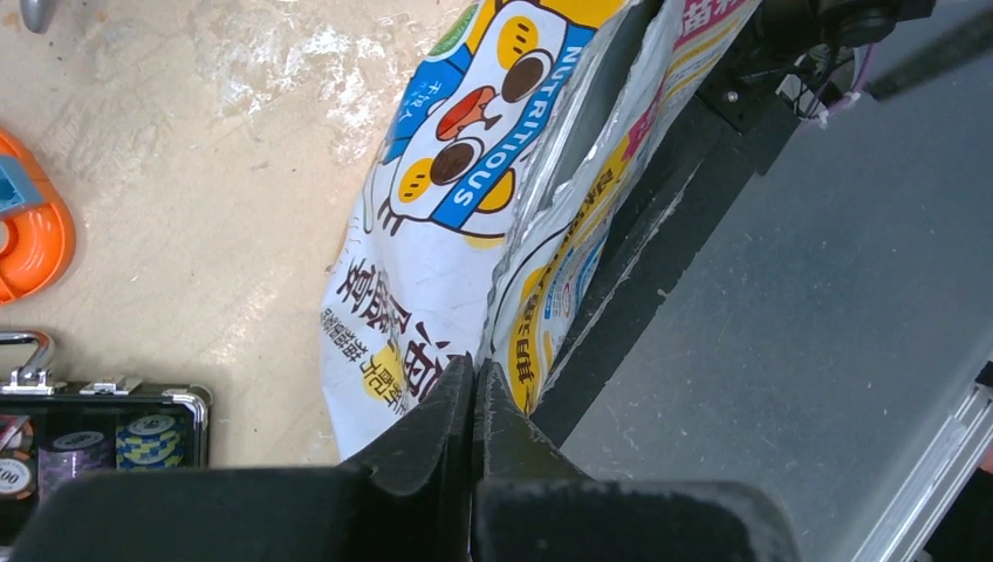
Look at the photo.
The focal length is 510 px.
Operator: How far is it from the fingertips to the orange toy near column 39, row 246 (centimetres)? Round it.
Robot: Approximately 36 cm
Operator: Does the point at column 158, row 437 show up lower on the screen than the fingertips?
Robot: Yes
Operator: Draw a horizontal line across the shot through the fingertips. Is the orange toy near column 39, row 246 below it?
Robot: No
